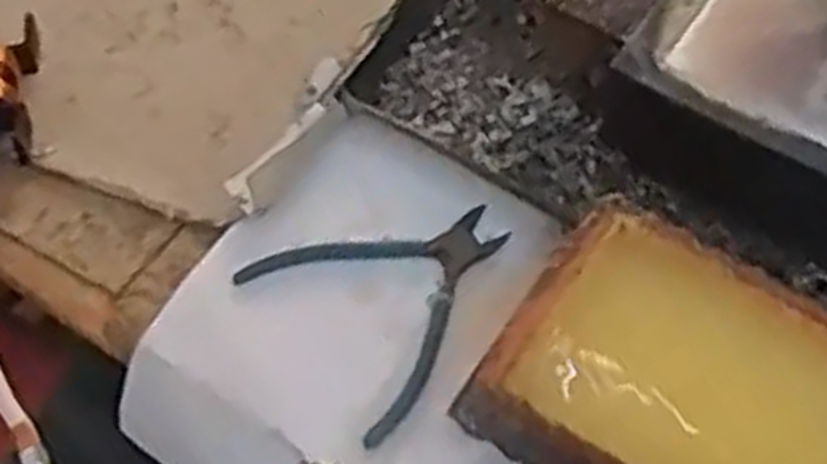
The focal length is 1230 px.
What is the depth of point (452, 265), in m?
0.664
